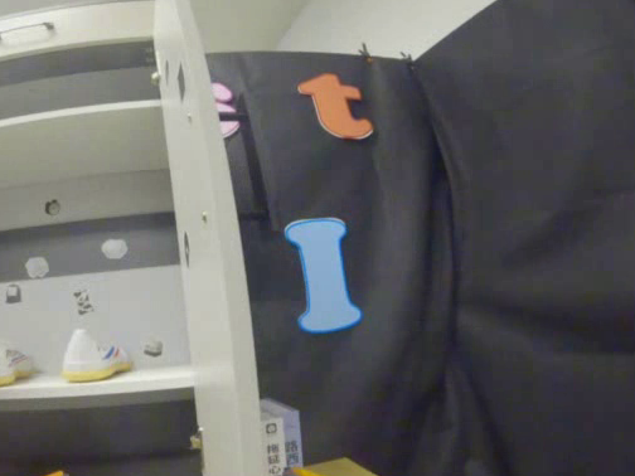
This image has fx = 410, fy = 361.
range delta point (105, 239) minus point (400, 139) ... -45 cm
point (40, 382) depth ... 42 cm
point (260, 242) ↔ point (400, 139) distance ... 56 cm
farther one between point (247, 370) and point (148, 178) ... point (148, 178)
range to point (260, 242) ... 94 cm
